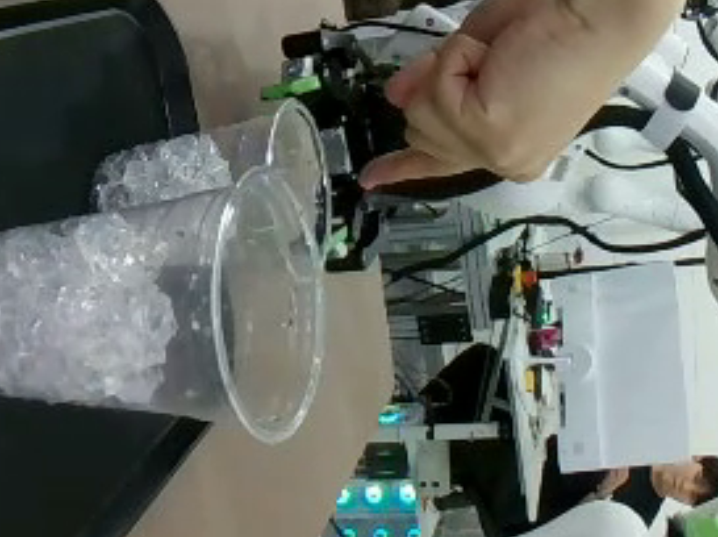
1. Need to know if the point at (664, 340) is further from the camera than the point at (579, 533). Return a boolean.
true
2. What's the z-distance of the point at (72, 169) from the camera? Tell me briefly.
About 464 mm from the camera.
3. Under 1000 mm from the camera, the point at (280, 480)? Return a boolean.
true
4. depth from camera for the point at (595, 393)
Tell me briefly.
Estimated at 2626 mm.
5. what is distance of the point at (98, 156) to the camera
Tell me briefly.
Looks like 490 mm.
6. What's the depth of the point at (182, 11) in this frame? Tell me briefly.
592 mm from the camera.
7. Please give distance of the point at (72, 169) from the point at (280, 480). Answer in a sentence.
It's about 338 mm.
